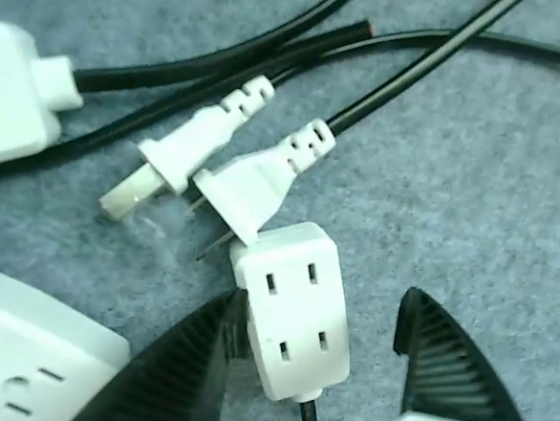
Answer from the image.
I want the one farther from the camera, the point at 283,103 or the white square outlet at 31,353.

The more distant is the point at 283,103.

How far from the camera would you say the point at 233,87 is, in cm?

It's 11.2 cm away.

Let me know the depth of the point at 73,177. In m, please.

Somewhere near 0.112 m.

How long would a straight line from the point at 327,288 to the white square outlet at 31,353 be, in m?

Straight line: 0.072 m.

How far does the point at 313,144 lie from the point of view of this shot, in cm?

Close to 11.9 cm.

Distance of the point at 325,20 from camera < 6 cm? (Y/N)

N

